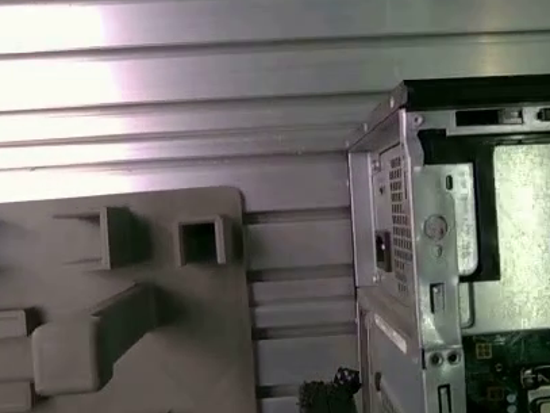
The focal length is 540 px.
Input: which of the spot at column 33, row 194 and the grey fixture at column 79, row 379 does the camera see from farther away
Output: spot at column 33, row 194
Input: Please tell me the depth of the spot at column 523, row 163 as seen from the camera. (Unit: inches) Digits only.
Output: 8.4
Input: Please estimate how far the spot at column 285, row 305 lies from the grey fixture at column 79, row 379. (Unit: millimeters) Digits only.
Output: 171
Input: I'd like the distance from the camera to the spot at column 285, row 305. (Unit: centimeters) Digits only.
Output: 37.0
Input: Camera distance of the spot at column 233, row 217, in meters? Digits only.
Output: 0.364
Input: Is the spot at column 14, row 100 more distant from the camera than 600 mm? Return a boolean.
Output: false
